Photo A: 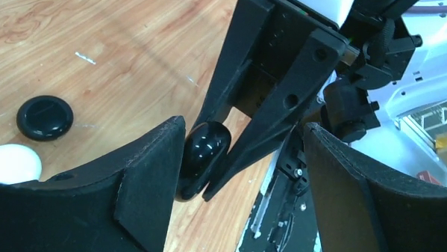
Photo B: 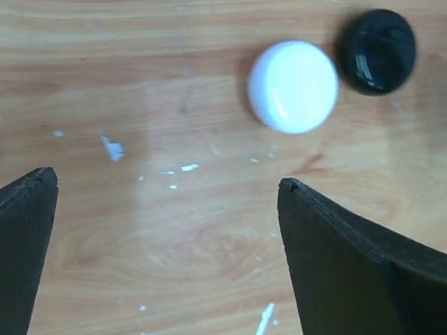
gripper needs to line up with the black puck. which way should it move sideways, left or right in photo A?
Left.

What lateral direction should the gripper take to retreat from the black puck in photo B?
Left.

